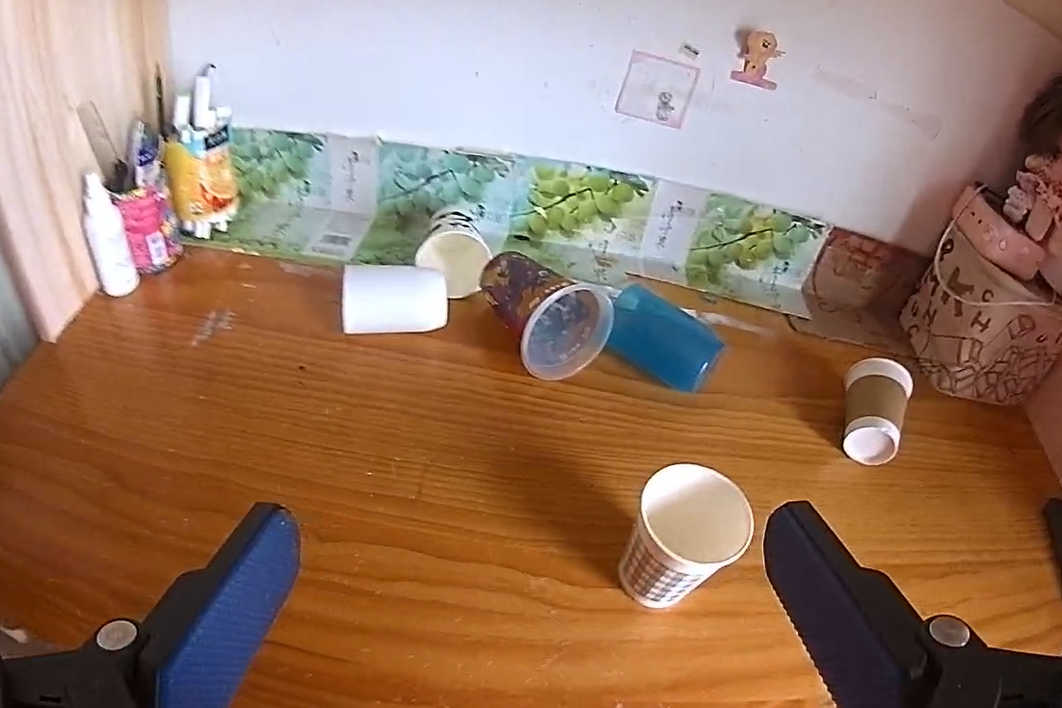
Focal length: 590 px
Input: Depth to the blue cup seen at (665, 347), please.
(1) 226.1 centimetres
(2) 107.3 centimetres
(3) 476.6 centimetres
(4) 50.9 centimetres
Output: 4
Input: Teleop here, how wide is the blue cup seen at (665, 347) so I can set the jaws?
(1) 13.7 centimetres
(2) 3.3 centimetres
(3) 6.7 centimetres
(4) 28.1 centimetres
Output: 3
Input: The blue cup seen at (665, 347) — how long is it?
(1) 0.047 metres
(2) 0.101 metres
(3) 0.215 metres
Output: 2
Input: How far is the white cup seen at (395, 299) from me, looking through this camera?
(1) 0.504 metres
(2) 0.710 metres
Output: 1
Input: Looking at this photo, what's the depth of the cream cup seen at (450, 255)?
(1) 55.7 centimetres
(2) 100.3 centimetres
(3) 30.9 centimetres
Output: 1
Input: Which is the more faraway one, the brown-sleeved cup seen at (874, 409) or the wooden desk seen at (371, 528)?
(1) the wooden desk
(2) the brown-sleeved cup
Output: 2
